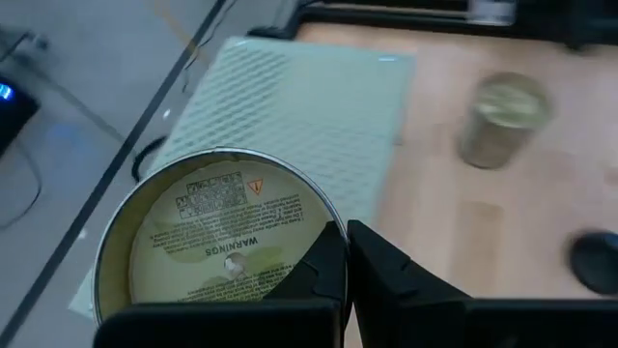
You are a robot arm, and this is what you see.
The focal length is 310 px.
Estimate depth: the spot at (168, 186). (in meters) around 0.124 m
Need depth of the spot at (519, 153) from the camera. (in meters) around 0.366 m
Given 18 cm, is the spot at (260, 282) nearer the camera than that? yep
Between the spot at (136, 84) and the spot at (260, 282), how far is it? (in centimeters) around 185.1 cm
